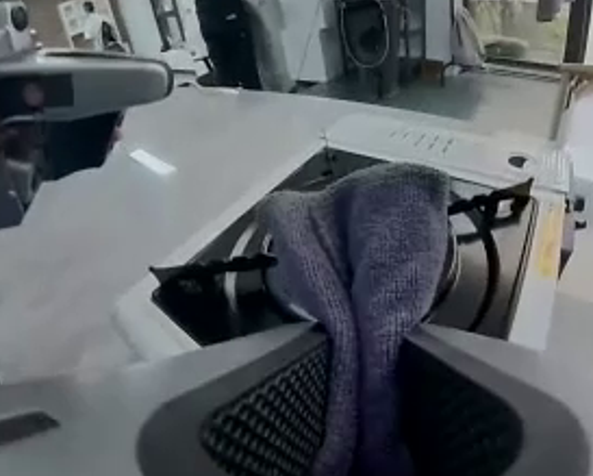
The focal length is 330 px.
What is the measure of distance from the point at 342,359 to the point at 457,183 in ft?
0.677

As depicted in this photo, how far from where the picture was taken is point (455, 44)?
203.0cm

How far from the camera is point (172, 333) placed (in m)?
0.218

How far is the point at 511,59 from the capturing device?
6.983 feet

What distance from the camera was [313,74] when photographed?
2.781 metres

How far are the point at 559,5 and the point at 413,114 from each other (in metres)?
1.943

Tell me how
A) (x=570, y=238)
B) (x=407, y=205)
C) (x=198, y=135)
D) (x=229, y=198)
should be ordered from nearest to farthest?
1. (x=407, y=205)
2. (x=570, y=238)
3. (x=229, y=198)
4. (x=198, y=135)

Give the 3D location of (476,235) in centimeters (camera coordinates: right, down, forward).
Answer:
(12.2, 0.2, 20.6)

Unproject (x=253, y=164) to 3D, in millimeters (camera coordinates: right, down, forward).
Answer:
(-68, -111, 502)

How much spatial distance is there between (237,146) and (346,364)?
0.513m

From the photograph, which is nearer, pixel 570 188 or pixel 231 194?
pixel 570 188

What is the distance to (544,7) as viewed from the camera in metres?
1.299

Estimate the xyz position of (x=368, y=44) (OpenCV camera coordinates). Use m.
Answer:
(0.481, -1.390, 2.079)

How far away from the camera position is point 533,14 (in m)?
1.740

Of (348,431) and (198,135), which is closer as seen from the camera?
(348,431)

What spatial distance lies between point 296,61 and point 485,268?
10.260 feet

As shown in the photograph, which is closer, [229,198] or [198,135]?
[229,198]

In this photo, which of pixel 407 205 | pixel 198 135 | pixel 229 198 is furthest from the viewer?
pixel 198 135

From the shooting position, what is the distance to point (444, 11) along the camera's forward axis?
6.614ft

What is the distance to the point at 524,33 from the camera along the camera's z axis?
1.904m

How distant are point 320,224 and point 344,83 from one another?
9.435 feet

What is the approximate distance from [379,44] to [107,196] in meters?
2.171

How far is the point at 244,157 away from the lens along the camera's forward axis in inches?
20.63
